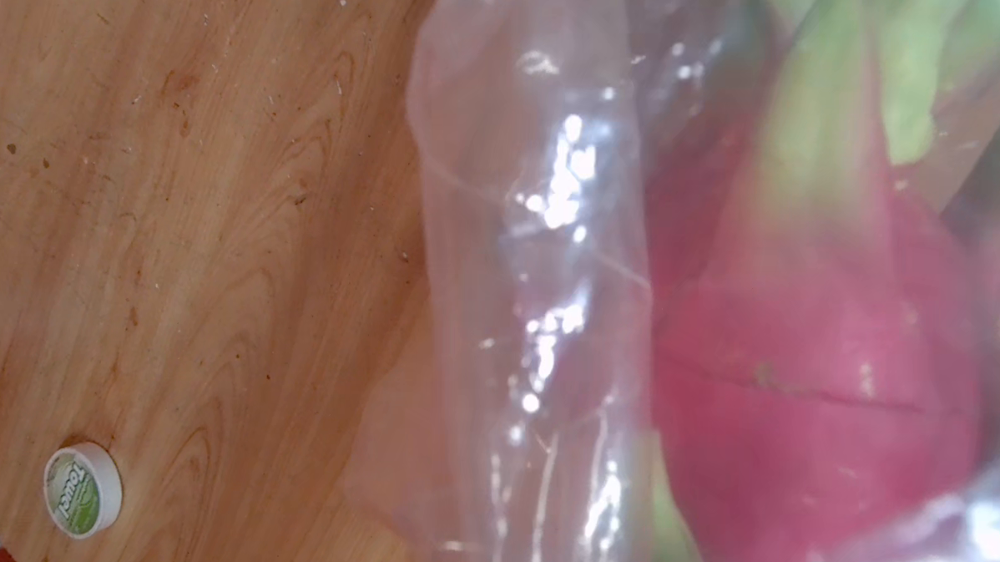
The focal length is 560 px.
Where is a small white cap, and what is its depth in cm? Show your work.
Position in the image: (85, 492)
Opposite edges: (72, 446), (94, 533)
Size in pixels = sqrt((94 - 72)^2 + (533 - 446)^2) = 90 px
True size ≈ 4.5 cm
Depth = focal length * true size / size in pixels = 560 * 4.5 / 90 = 28.0 cm
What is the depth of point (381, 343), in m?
0.245
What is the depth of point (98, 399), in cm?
30.3
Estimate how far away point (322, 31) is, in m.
0.245
